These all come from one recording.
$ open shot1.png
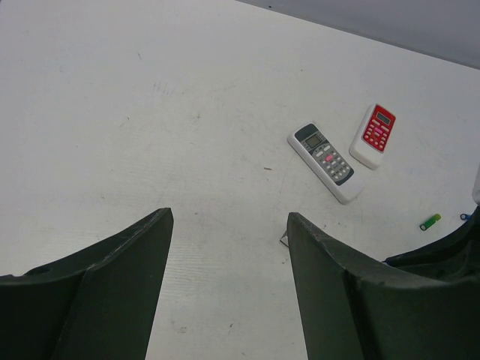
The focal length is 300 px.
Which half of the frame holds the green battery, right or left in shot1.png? Right
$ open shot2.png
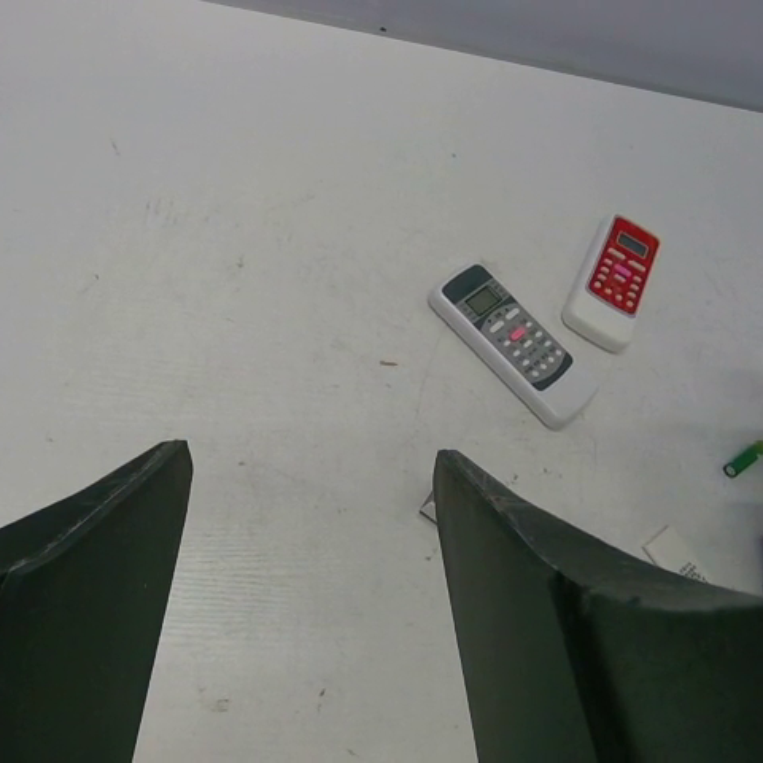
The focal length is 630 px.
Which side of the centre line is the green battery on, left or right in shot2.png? Right
